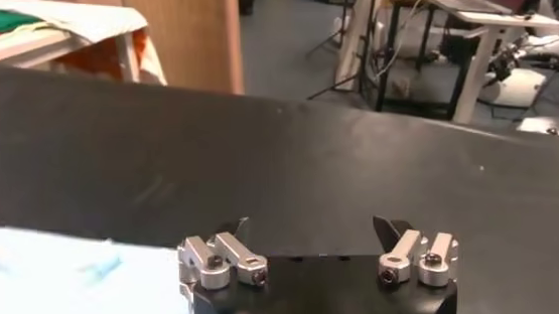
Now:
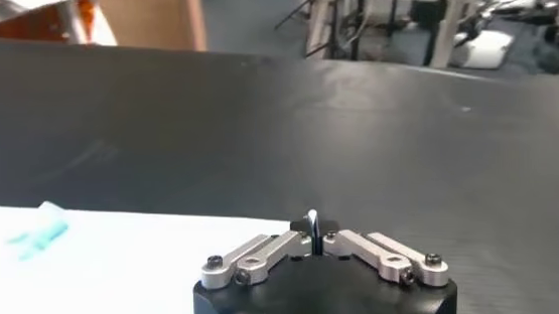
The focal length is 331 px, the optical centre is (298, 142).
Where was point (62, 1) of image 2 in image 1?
[120, 34]
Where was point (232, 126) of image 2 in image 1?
[271, 170]
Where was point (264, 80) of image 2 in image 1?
[299, 127]
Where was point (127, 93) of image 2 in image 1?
[182, 131]
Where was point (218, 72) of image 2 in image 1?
[258, 117]
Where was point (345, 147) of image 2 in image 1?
[368, 198]
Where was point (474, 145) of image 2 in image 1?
[483, 205]
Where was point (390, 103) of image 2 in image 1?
[410, 158]
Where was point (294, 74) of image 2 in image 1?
[326, 124]
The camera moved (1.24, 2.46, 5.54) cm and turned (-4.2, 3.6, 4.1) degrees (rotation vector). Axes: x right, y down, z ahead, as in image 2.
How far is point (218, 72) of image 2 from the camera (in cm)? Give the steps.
Same point in image 1: (258, 117)
Lens distortion: small
Without the rotation = (258, 117) rotated by (4.2, -3.6, -4.1) degrees = (234, 96)
Disparity in y = 96 - 72 = 24 px
Pixels from centre = 96 - 142 = -46 px
Depth = (focal length × move down - pixels from centre × move ahead) / disparity = (331 × 2.46 - (-46) × 5.54) / 24 = (814.26 - (-254.84)) / 24 = 1069.1 / 24 = 44.5 cm
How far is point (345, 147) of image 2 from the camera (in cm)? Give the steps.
Same point in image 1: (368, 198)
Lens distortion: small
Without the rotation = (368, 198) rotated by (4.2, -3.6, -4.1) degrees = (349, 169)
Disparity in y = 169 - 147 = 22 px
Pixels from centre = 169 - 142 = 27 px
Depth = (focal length × move down - pixels from centre × move ahead) / disparity = (331 × 2.46 - 27 × 5.54) / 22 = (814.26 - 149.58) / 22 = 664.68 / 22 = 30.2 cm
